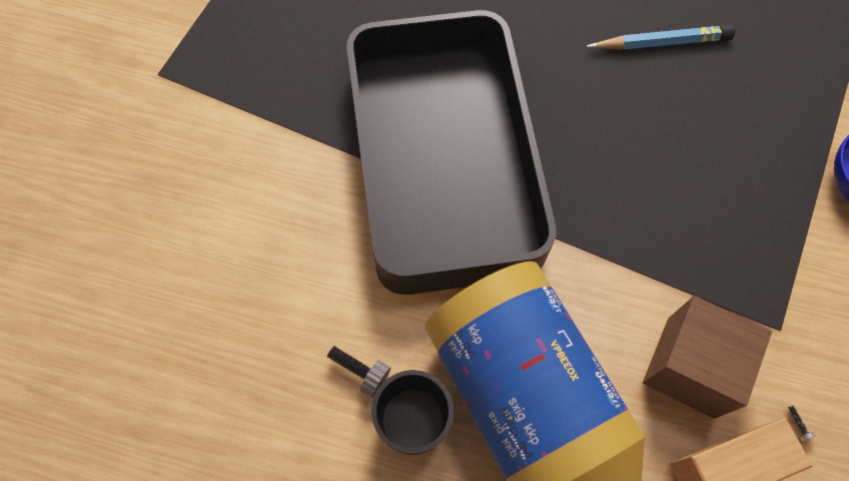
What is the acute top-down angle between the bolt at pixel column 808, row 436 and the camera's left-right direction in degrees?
69 deg.
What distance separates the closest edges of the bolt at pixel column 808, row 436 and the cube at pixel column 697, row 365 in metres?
0.032 m.
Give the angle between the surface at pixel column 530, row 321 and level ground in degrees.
12 deg.
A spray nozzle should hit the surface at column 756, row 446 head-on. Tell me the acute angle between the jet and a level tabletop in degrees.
90 deg.
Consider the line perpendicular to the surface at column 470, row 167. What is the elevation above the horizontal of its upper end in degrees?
90 deg.
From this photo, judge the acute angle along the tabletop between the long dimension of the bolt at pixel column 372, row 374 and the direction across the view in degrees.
31 deg.
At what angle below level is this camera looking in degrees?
68 deg.
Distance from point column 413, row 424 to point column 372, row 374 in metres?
0.034 m.
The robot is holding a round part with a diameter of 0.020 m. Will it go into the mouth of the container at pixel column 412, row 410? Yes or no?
Yes.
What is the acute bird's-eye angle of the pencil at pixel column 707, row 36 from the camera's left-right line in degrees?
7 deg.
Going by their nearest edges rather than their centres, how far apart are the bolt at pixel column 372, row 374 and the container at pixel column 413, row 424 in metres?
0.005 m.
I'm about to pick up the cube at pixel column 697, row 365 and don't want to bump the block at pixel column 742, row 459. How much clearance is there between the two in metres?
0.012 m.
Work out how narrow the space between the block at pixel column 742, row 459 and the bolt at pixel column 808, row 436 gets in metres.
0.017 m.
